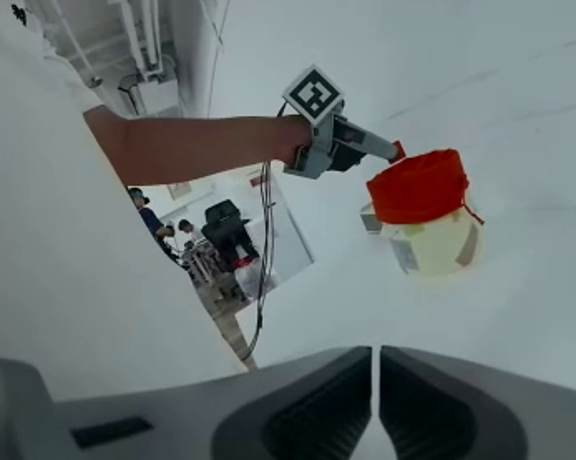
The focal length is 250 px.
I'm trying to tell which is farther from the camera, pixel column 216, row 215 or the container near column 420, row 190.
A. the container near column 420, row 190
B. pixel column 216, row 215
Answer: B.
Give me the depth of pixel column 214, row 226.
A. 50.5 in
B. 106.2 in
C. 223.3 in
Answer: B.
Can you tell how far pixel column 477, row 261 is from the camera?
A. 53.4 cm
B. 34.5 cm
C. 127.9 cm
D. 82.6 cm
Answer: B.
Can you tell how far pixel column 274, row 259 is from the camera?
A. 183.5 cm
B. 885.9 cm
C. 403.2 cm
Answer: A.
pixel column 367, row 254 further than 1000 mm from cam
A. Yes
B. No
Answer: B.
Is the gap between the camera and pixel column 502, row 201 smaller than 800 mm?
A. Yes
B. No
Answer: A.
